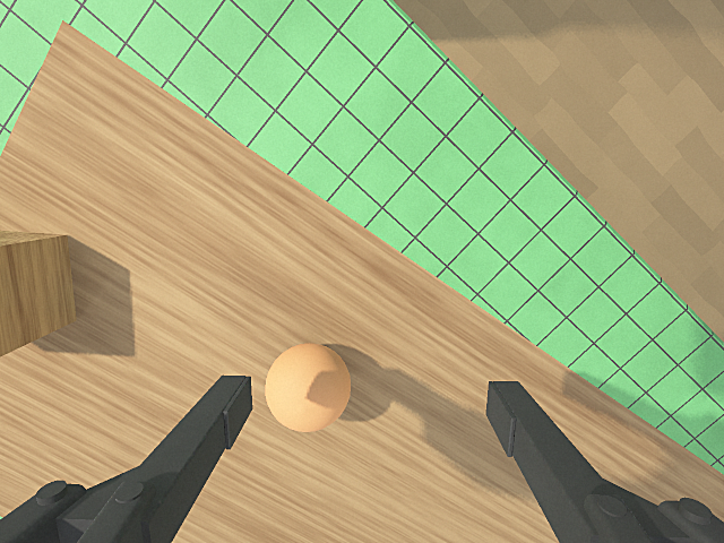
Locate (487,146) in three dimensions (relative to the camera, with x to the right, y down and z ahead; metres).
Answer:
(0.058, -0.058, 0.172)

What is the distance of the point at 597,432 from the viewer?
0.676 feet

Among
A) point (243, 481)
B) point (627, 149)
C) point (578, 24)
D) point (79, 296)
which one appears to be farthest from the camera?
point (627, 149)

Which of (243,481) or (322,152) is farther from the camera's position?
(243,481)

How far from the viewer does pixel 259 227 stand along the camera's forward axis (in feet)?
0.586

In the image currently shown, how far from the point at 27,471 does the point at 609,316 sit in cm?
32.5

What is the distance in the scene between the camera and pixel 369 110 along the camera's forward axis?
0.550 ft

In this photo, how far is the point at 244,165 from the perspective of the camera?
17.2 centimetres

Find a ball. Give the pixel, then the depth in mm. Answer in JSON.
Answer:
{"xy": [308, 387], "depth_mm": 156}

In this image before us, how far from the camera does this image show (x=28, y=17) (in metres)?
0.158

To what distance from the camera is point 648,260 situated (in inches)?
31.67

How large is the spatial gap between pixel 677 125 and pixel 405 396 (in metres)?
0.890

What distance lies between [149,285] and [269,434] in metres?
0.101

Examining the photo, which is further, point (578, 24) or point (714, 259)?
point (714, 259)

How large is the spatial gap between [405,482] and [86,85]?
254mm

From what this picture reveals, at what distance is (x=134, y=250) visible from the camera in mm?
180

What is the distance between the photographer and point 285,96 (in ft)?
0.544

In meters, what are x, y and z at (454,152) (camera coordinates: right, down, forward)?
(0.043, -0.055, 0.172)
